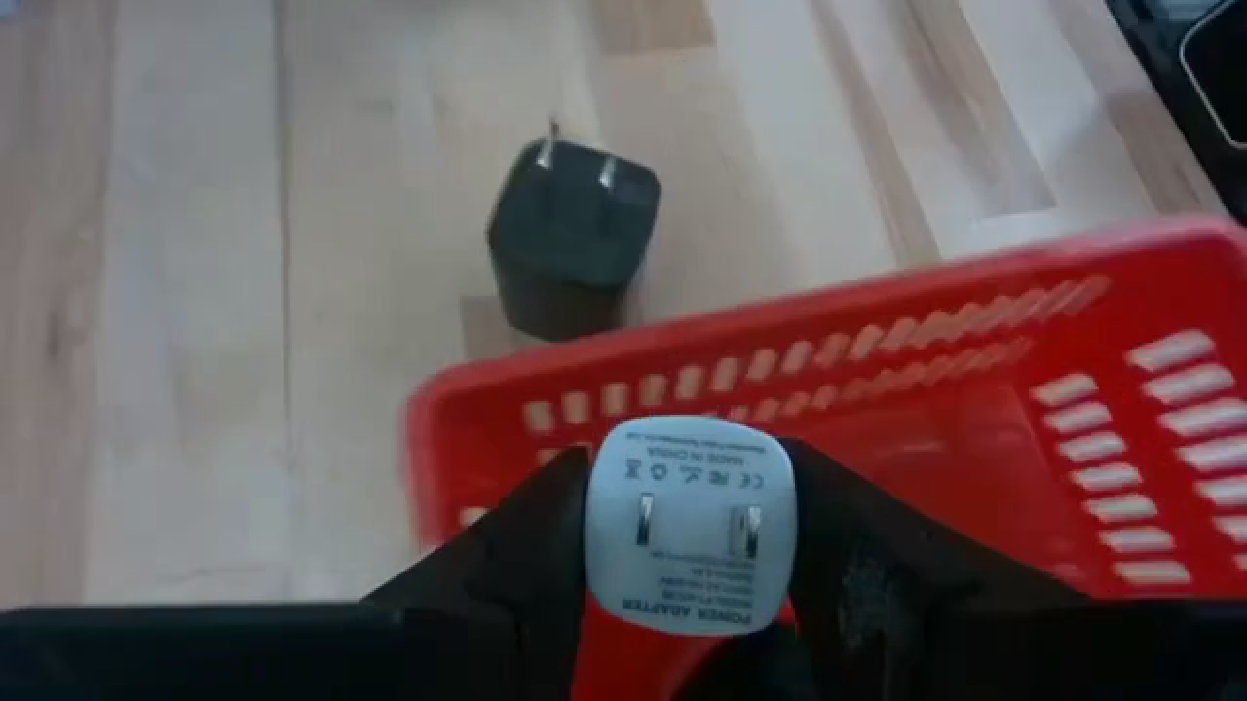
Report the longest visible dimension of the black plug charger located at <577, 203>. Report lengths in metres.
0.047 m.
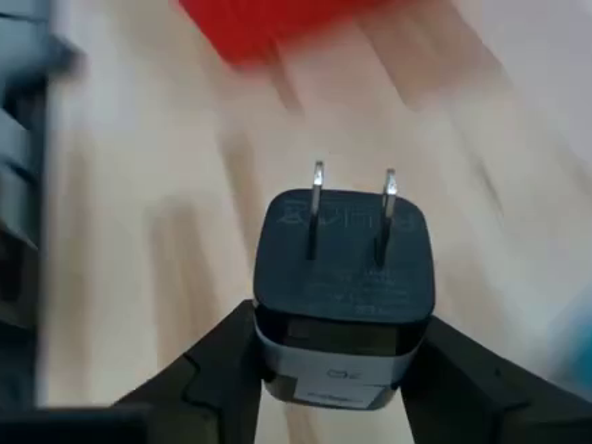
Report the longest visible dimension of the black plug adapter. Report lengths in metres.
0.045 m.
